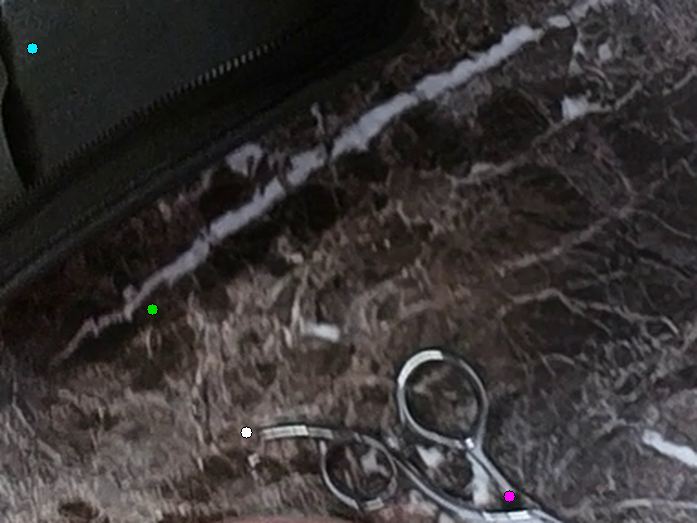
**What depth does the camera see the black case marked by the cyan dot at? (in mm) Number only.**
154

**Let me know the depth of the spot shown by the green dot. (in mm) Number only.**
179

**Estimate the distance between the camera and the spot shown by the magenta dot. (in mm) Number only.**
172

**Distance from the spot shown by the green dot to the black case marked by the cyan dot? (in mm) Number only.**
83

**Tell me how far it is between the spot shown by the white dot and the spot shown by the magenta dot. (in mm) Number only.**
81

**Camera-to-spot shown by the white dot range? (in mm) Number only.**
181

